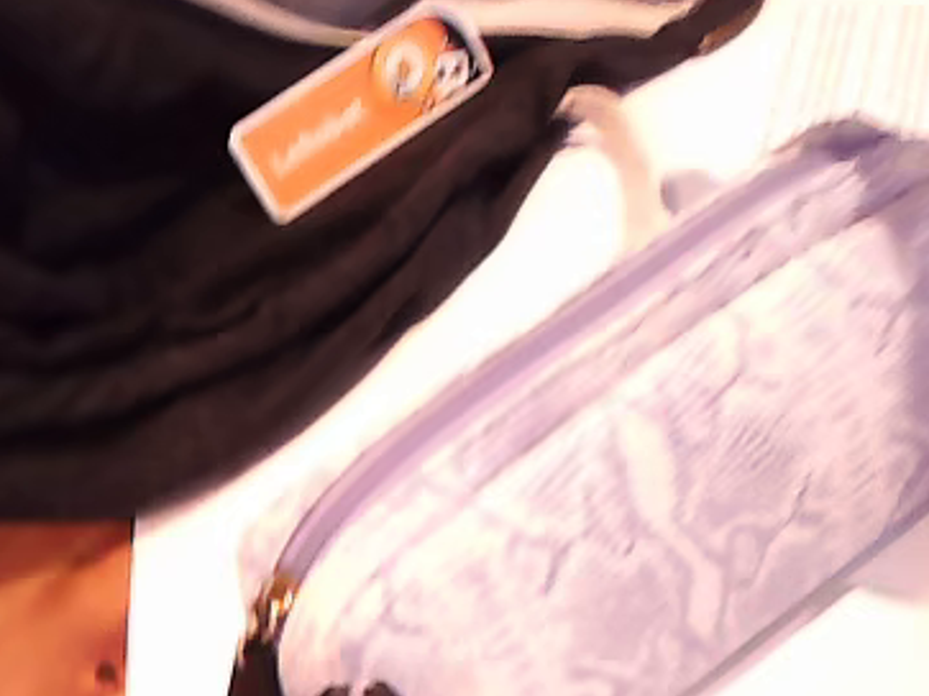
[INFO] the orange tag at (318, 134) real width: 3.6 centimetres.
